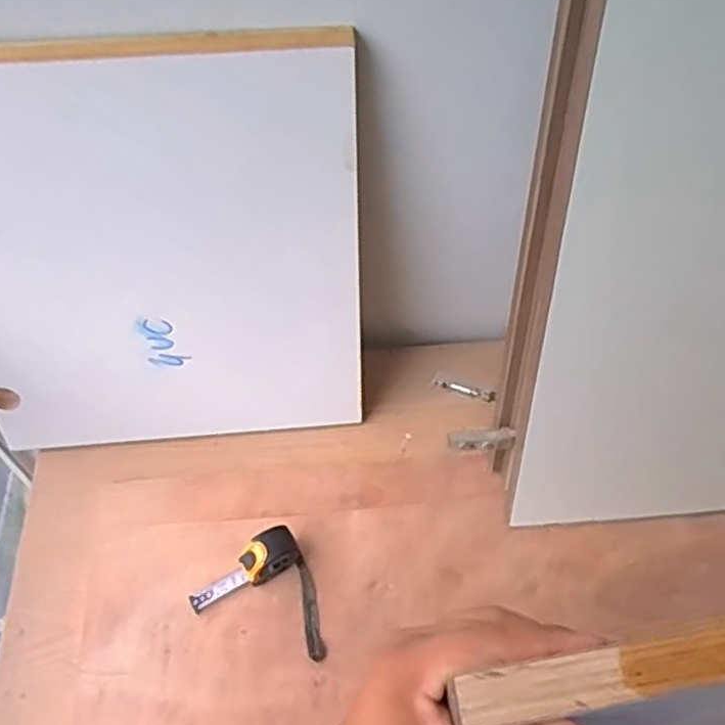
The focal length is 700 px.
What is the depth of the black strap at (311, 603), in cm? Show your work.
Edge pixels: (300, 555), (319, 663)
Physical size ~ 11.6 cm
Size in pixels = sqrt((319 - 300)**2 + (663 - 555)**2) = 110 px
Distance from the camera = focal length * physical size / size in pixels = 700 * 11.6 / 110 = 73.8 cm
